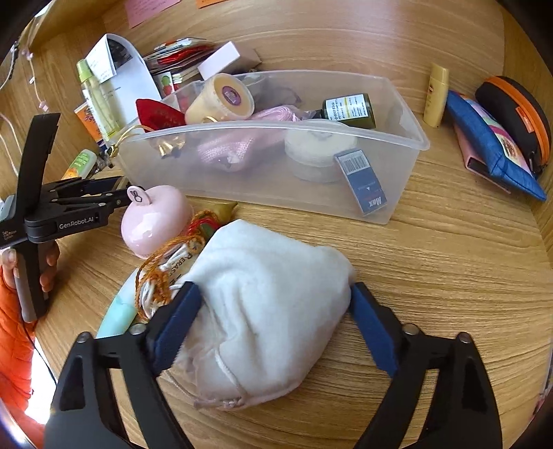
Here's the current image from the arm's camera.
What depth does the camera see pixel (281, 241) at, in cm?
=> 10.7 cm.
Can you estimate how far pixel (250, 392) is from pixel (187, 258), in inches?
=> 3.3 in.
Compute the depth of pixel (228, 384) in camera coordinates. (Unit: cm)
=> 7.0 cm.
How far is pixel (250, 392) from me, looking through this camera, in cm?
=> 7.0 cm.
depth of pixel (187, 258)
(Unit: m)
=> 0.122 m.
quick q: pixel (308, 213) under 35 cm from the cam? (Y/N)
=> Y.
